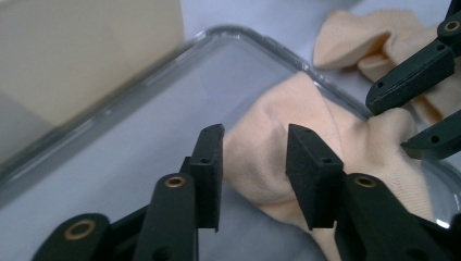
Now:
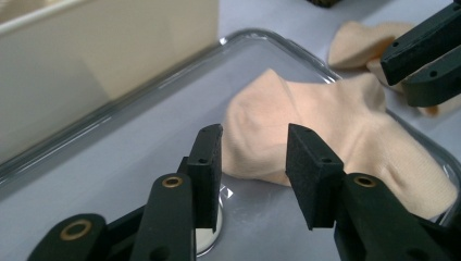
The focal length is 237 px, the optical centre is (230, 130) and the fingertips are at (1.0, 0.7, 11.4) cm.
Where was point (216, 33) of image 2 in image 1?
[182, 33]
